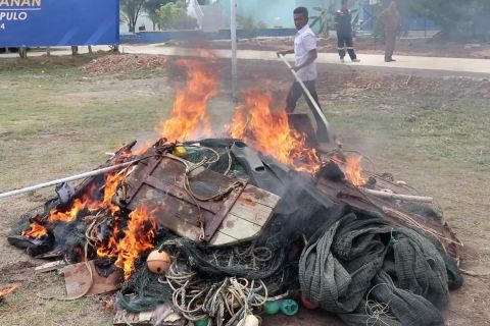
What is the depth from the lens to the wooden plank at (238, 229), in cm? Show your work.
Edges: (209, 243), (261, 226)
True size across the line of sight ≈ 41.7 cm
Size in the image = √((261 − 209)² + (243 − 226)²) = 55 px
Focal length ≈ 510 px
Distance from the camera = focal length × true size ÷ size in the image = 510 × 41.7 ÷ 55 = 386.7 cm
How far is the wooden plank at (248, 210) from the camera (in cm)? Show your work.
Edges: (234, 204), (268, 217)
True size across the line of sight ≈ 28.4 cm
Size in the image = √((268 − 234)² + (217 − 204)²) = 36 px
Distance from the camera = focal length × true size ÷ size in the image = 510 × 28.4 ÷ 36 = 402.3 cm
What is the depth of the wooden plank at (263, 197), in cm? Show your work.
Edges: (244, 190), (277, 203)
True size across the line of sight ≈ 28.1 cm
Size in the image = √((277 − 244)² + (203 − 190)²) = 35 px
Distance from the camera = focal length × true size ÷ size in the image = 510 × 28.1 ÷ 35 = 409.5 cm
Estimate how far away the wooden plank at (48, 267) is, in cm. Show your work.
Edges: (34, 270), (66, 263)
True size across the line of sight ≈ 27.9 cm
Size in the image = √((66 − 34)² + (270 − 263)²) = 33 px
Distance from the camera = focal length × true size ÷ size in the image = 510 × 27.9 ÷ 33 = 431.2 cm
